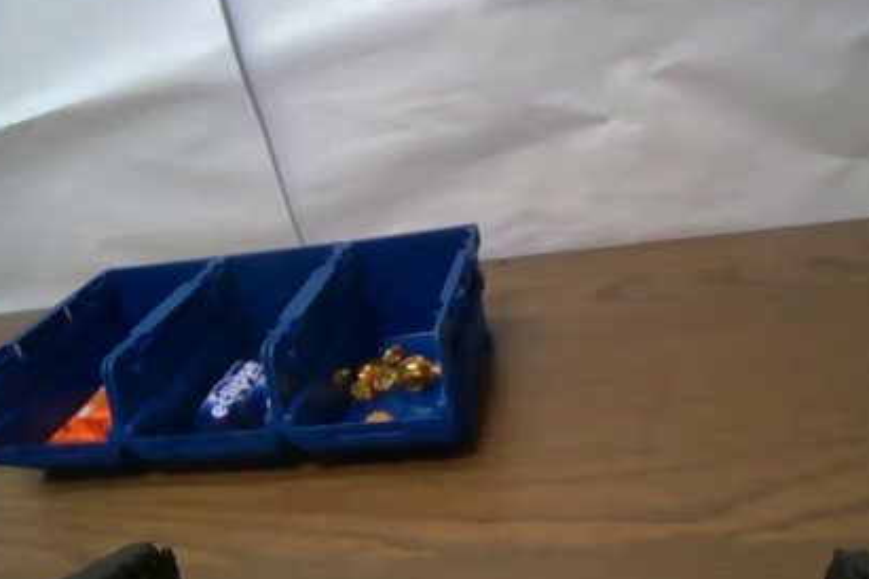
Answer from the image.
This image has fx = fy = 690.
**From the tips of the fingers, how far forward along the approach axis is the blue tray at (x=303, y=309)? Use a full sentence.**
Along where the gripper points, the separation between its tips and the blue tray at (x=303, y=309) is 29.2 centimetres.

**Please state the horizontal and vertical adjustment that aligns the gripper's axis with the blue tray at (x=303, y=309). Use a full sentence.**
The alignment correction needed for the blue tray at (x=303, y=309) in the gripper's frame is 12.6 centimetres to the left and 10.5 centimetres down.

